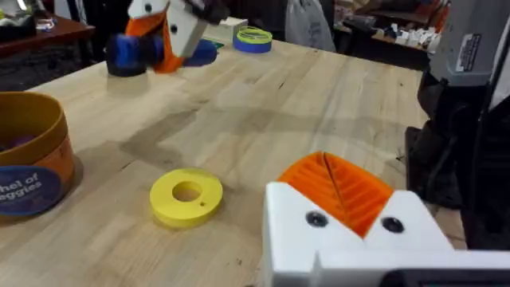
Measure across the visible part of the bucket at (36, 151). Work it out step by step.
Real size ~ 14.8 cm
Edge pixels: (37, 93), (37, 213)
Size in the image = 213 - 93 = 120 px
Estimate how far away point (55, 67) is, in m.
2.888
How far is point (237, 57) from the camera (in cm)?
82.0
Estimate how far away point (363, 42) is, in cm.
187.4
